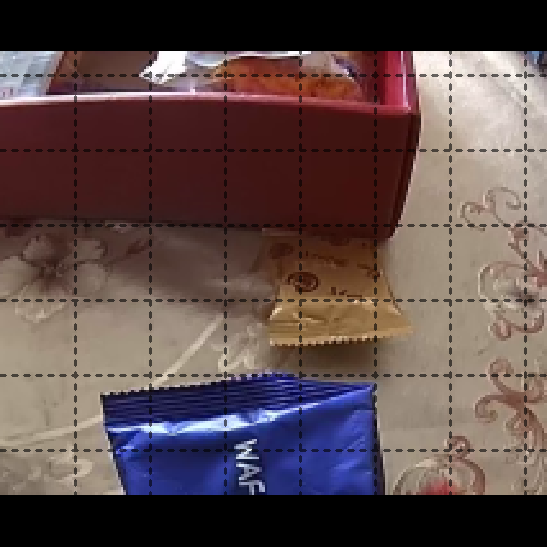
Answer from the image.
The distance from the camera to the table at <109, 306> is 24cm.
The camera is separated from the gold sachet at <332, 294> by 22cm.
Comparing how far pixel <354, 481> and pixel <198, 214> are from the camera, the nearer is pixel <354, 481>.
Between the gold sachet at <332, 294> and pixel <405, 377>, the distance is 4cm.
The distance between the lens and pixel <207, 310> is 23cm.
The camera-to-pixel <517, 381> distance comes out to 21cm.
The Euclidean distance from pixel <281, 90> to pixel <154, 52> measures 14cm.
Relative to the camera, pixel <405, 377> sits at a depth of 21cm.
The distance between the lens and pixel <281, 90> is 27cm.
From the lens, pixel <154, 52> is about 37cm away.
